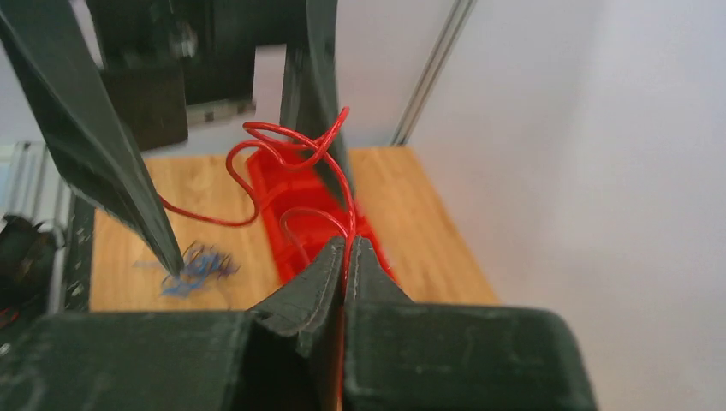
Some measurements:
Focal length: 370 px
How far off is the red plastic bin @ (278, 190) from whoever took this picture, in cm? Seen from the camera, the red plastic bin @ (278, 190) lies at a depth of 68.2 centimetres.
